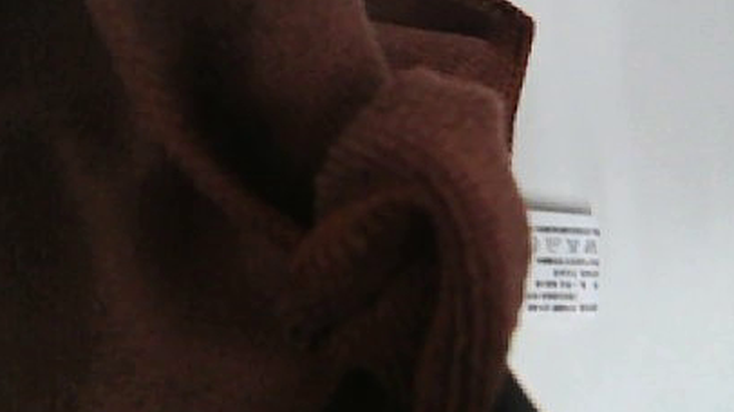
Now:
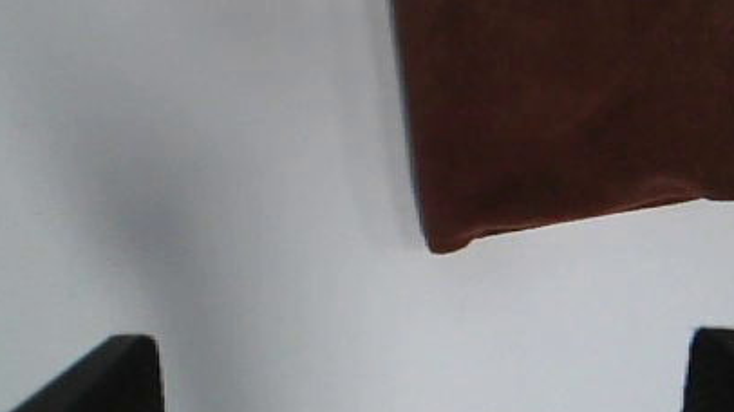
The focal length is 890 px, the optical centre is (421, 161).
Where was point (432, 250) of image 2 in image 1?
out of view
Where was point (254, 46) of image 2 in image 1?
out of view
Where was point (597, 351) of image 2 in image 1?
out of view
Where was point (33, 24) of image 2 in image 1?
out of view
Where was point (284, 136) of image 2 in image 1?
out of view
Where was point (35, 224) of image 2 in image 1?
out of view
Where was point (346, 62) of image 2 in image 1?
out of view
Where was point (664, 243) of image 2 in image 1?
out of view
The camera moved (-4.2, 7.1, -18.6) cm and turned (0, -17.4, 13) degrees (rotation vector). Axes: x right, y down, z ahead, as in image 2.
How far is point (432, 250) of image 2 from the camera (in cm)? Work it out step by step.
Match in image 1: out of view, so can't triangulate
Estimated depth ~ 35.1 cm
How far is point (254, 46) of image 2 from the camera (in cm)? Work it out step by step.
Match in image 1: out of view, so can't triangulate
Estimated depth ~ 33.3 cm
